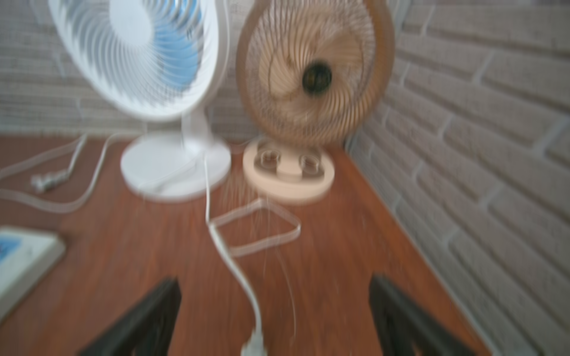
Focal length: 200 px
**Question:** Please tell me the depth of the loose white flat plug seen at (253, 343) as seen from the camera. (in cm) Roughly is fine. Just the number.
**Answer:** 22

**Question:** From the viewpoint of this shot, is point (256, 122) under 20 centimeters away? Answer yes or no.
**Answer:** No

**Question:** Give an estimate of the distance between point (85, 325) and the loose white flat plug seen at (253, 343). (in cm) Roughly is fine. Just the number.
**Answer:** 19

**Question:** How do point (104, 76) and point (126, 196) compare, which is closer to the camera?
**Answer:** point (104, 76)

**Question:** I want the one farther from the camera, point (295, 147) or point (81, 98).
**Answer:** point (81, 98)

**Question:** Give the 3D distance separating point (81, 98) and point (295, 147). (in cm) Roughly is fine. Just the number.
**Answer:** 49

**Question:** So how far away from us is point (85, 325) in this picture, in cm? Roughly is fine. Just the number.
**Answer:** 22

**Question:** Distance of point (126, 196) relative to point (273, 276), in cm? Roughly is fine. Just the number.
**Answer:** 30

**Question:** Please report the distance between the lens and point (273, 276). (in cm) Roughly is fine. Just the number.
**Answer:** 29

